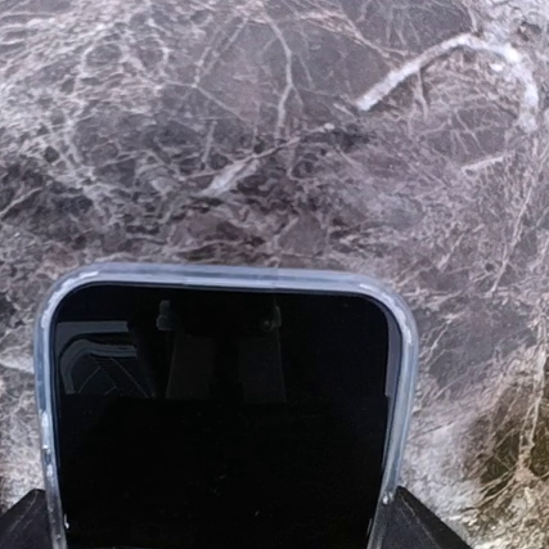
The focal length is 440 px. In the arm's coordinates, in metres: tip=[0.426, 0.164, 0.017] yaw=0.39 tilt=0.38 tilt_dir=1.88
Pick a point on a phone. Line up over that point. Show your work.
Phone: at (224, 406)
Spot straight below the gripper: (216, 516)
Offset right in the image ≈ 0.002 m
Offset up in the image ≈ 0.028 m
Image right, in the arm's axes = (cos(yaw), sin(yaw)) = (cos(0.39), sin(0.39)) = (0.925, 0.380)
Image up, in the arm's axes = (-sin(yaw), cos(yaw)) = (-0.380, 0.925)
Move = offset right * image right + offset up * image up = 0.002 * (0.925, 0.380) + 0.028 * (-0.380, 0.925) = (-0.009, 0.027) m
Target = tip + move = (0.426, 0.164) + (-0.009, 0.027) = (0.417, 0.191) m
Distance to move = sqrt((-0.009)^2 + 0.027^2) = 0.028 m
Already lined up (within 0.02 m)? 0.028 >= 0.02, so no
